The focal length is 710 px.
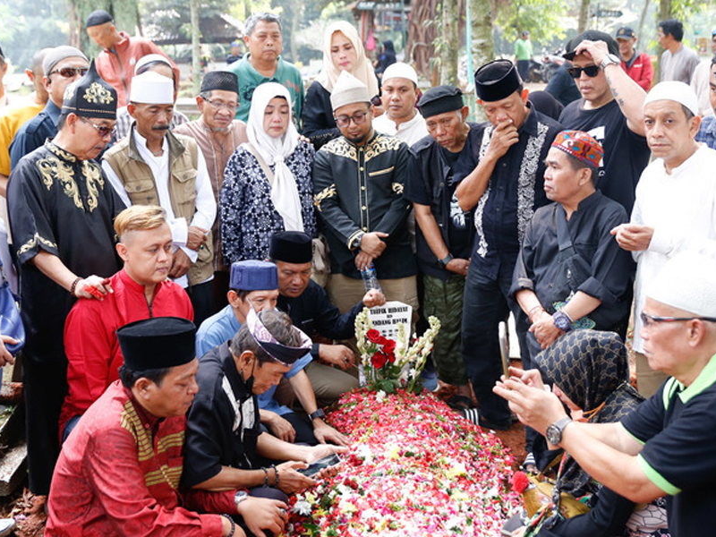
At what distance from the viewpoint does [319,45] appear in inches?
1609

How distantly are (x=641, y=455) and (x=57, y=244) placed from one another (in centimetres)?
328

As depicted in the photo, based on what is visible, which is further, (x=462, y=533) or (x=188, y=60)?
(x=188, y=60)

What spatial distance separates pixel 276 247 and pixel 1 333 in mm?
1715

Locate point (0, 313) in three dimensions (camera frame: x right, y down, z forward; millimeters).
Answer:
(-1927, 244, 3811)

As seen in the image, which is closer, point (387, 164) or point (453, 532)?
point (453, 532)

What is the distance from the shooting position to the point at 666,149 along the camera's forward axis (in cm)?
399

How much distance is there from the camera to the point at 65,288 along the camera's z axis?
4.00m

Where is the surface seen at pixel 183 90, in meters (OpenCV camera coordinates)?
(-7.40, -7.56, 30.10)

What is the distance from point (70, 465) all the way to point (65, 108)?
7.02 feet

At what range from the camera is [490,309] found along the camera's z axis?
504 centimetres

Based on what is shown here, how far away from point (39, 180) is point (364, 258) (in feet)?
7.44

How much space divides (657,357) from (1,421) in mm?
4239

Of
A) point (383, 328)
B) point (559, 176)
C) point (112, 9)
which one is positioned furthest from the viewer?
point (112, 9)

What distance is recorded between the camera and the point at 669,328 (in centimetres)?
253

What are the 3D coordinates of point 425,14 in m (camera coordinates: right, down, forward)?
(1.99, -7.48, 20.90)

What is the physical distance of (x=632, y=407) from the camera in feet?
9.68

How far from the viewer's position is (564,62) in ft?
17.6

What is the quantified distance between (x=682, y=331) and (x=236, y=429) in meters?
2.13

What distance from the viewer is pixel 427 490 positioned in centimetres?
359

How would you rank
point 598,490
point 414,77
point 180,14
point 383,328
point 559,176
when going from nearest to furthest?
point 598,490 < point 559,176 < point 383,328 < point 414,77 < point 180,14

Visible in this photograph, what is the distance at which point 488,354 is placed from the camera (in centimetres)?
518
